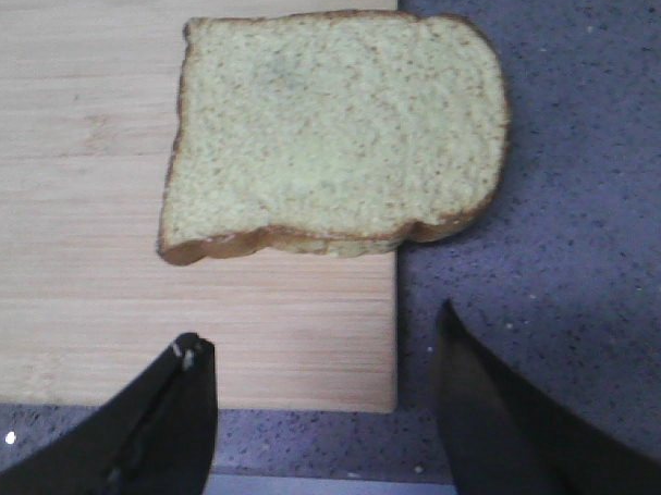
Give me the range from the camera to the bread located at [340, 133].
A: 16.0 inches B: 4.9 inches C: 8.8 inches D: 2.7 inches
=> C
Work out how far the wooden cutting board located at [74, 304] is from the camera's viewpoint.
A: 9.0 inches B: 19.4 inches C: 4.2 inches
=> A
If I wanted my jaws lined up with the wooden cutting board located at [74, 304], how far would I slide sideways?
A: 4.1 inches to the right B: 4.1 inches to the left
=> B
What left-right shift would put the TCP in line with the bread located at [340, 133], in inches?
=> 0.4 inches to the right
What up/down adjustment of the end effector, in its own frame, centers it on the bread located at [340, 133]?
A: 1.1 inches down B: 1.1 inches up
=> B
